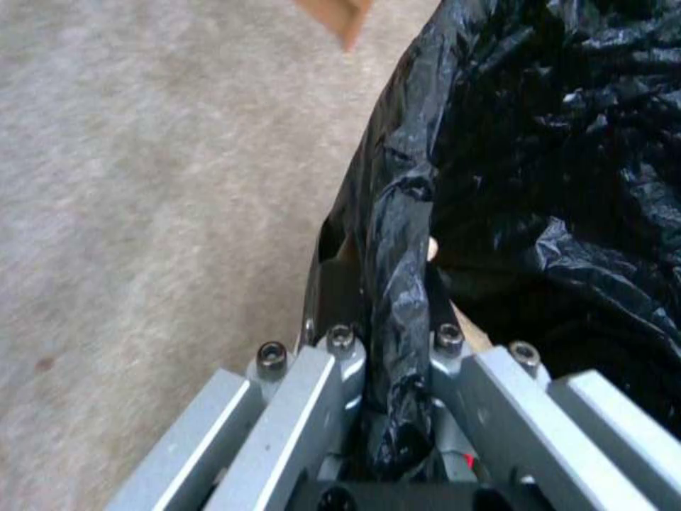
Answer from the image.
Work out how far the surface at (x=505, y=367) is from the camera's viewpoint. Roughly is fine.
About 8 centimetres.
Work out how far the surface at (x=187, y=248) is from the camera's viewpoint. Roughly is fine.
About 33 centimetres.
Work out how far the surface at (x=118, y=53) is from the camera's viewpoint. Roughly is fine.
About 36 centimetres.
